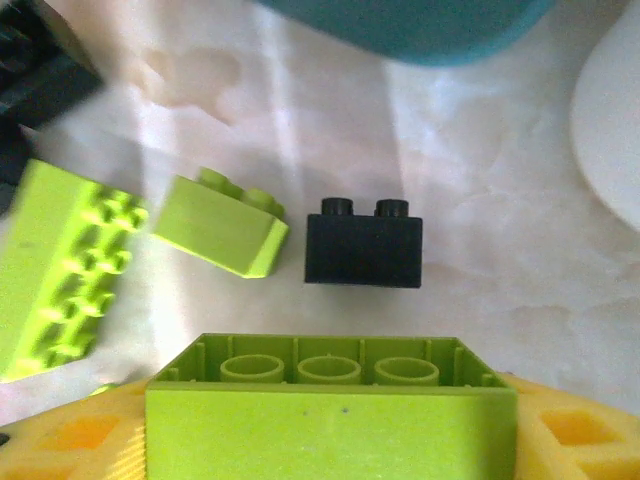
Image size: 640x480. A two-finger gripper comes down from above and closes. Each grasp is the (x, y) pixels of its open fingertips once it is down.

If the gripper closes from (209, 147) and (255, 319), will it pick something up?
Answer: Yes

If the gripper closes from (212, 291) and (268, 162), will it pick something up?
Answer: Yes

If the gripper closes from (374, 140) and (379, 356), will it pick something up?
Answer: Yes

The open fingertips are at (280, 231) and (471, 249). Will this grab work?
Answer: No

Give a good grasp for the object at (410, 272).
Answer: [[361, 318], [363, 176]]

